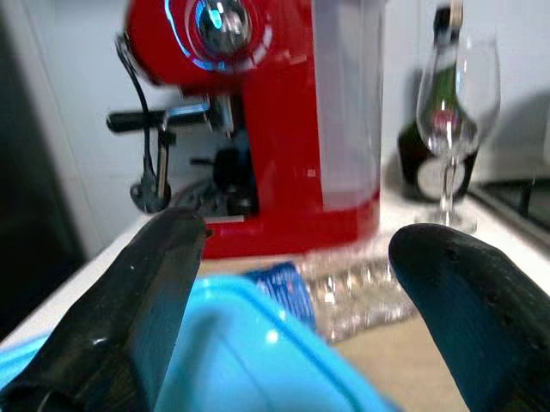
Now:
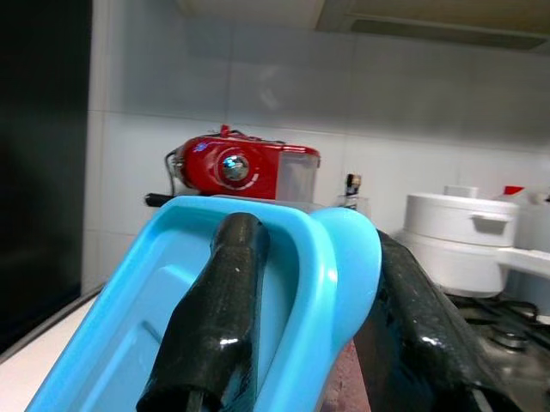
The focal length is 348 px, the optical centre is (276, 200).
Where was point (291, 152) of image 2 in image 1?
out of view
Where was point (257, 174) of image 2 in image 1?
[270, 30]
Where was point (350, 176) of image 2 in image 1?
[442, 12]
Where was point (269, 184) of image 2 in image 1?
[300, 46]
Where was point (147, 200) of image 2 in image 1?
[110, 126]
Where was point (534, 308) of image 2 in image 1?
out of view
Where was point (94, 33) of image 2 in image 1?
out of view
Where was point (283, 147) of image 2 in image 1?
out of view
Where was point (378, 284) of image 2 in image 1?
on the gripper
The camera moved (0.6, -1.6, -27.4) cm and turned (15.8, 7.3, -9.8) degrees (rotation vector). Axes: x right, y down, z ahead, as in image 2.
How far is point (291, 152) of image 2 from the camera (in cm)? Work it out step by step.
Same point in image 1: out of view, so can't triangulate
Estimated depth ≈ 59.7 cm
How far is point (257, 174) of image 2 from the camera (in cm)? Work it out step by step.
Same point in image 1: (270, 30)
Lens distortion: small
With the camera's turn undone = (270, 30) rotated by (-15.8, -7.3, 9.8) degrees = (247, 134)
Disparity in y = 134 − 174 = -40 px
Pixels from centre = 134 − 200 = -66 px
Depth = (focal length × move down − pixels from centre × move ahead) / disparity = (348 × (-1.6) − (-66) × (-27.4)) / (-40) = (-556.8 − 1808.4) / (-40) = -2365.2 / (-40) = 59.1 cm
